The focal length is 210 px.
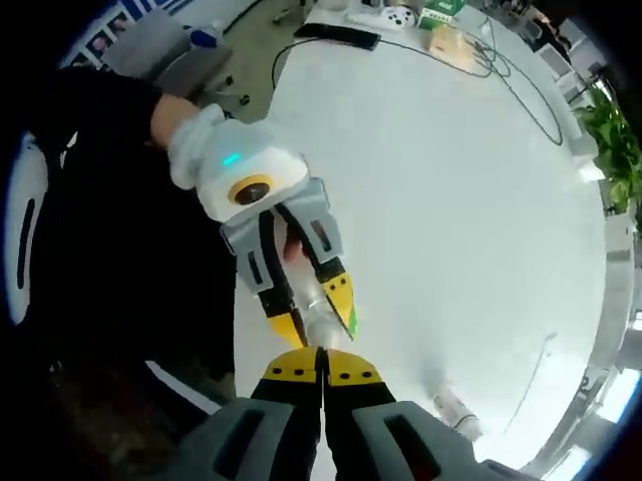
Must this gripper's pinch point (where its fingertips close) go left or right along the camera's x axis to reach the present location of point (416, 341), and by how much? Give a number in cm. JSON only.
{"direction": "right", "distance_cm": 9.4}

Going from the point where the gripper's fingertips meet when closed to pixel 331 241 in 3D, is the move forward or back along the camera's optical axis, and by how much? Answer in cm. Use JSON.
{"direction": "forward", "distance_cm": 3.4}

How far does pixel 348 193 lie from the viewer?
23.7 centimetres

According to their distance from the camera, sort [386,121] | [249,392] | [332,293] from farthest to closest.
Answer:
[386,121]
[249,392]
[332,293]

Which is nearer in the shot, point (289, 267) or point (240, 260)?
point (240, 260)

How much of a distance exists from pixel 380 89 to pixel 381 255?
248mm

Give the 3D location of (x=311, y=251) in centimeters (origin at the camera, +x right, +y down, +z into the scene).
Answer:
(-1.5, 0.3, 16.3)

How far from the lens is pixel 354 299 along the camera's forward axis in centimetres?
22.9

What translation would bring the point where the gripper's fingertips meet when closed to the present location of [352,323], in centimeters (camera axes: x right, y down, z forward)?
(0.6, 0.4, 3.2)

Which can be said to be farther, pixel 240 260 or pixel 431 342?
pixel 431 342

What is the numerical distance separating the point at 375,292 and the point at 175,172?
0.218 meters

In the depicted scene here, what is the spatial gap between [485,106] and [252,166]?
1.437 feet

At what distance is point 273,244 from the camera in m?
0.178

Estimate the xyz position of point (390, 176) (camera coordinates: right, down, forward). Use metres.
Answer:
(0.072, -0.085, 0.240)

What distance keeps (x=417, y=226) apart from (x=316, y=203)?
13.6 cm

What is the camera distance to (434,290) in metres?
0.232

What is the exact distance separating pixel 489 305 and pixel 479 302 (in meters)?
0.021

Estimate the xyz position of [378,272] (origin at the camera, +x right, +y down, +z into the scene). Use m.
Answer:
(0.054, 0.027, 0.232)

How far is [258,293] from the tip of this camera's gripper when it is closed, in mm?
78

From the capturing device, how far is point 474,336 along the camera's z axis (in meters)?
0.229

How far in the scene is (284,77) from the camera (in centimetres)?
24.7

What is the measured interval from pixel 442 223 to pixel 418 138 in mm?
121

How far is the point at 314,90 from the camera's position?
24.6cm

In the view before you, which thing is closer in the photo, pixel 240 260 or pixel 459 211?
pixel 240 260

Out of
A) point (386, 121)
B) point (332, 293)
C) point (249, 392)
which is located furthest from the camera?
point (386, 121)

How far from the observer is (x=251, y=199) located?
0.119 meters

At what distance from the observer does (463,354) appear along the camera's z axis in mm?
227
